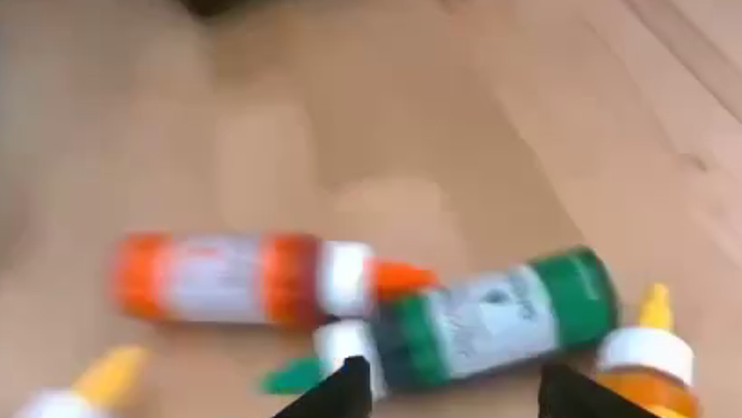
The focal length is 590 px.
[request] If I want to set a napkin beside the orange cap at x=401, y=278 on the side facing the white cap at x=637, y=347, which side of the orange cap at x=401, y=278 is that in the image, right or left? Format: JSON
[reply] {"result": "right"}
[request] Would the claim 'the green bottle at x=527, y=313 sits to the left of the orange cap at x=401, y=278 from the camera's view' be accurate? Format: JSON
[reply] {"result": "no"}
[request] If this photo were rotated 180 degrees, which would then sit nearer the bottom edge, the orange cap at x=401, y=278 or the white cap at x=637, y=347? Format: JSON
[reply] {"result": "the orange cap"}
[request] If y grows downward from the top of the photo, does the white cap at x=637, y=347 have a bigger y than the orange cap at x=401, y=278? Format: JSON
[reply] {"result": "yes"}
[request] Turned upside down, would this picture show the white cap at x=637, y=347 on the gripper's right? Format: JSON
[reply] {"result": "no"}
